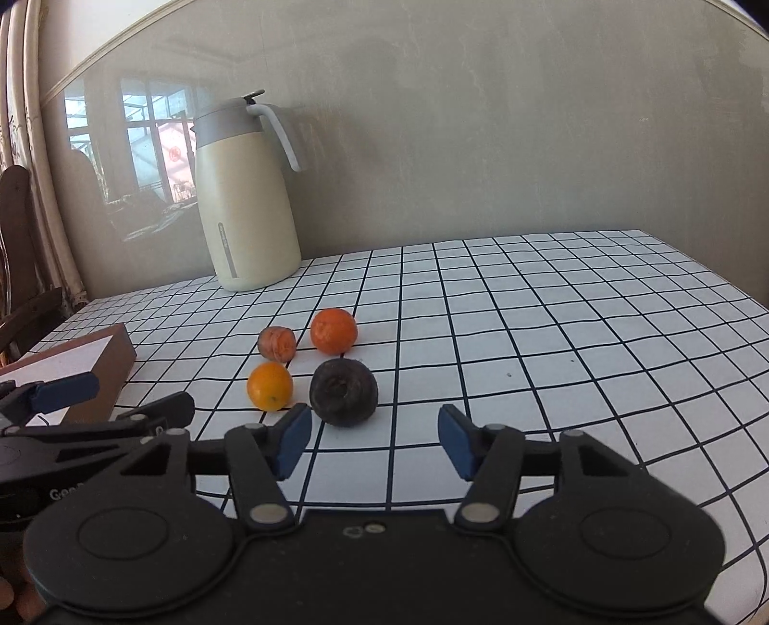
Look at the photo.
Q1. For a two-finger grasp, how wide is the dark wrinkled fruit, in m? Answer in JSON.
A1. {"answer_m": 0.043}

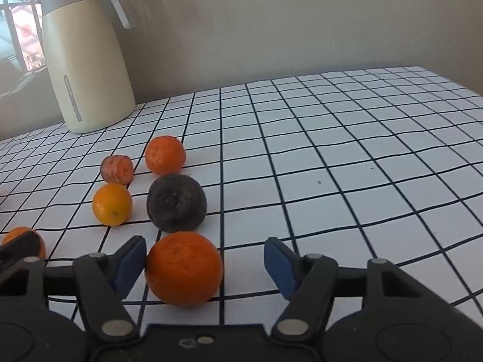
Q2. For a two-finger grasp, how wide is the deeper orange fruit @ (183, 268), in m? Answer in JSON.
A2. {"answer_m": 0.035}

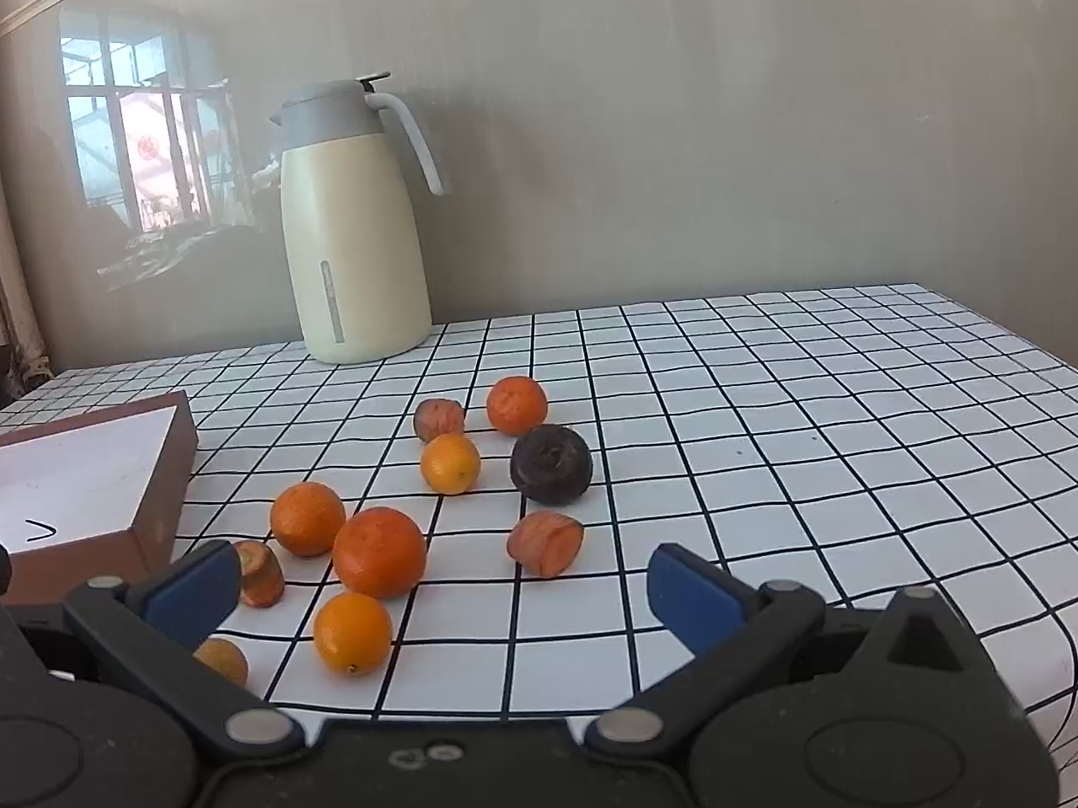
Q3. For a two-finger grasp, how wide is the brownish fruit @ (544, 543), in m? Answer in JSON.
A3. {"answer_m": 0.030}

